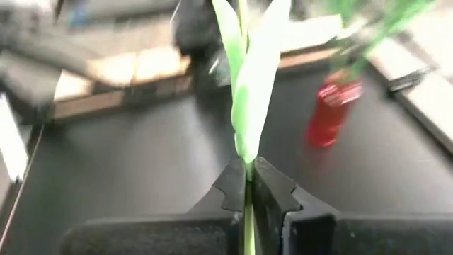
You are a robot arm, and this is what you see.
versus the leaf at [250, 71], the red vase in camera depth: farther
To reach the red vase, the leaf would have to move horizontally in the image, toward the right.
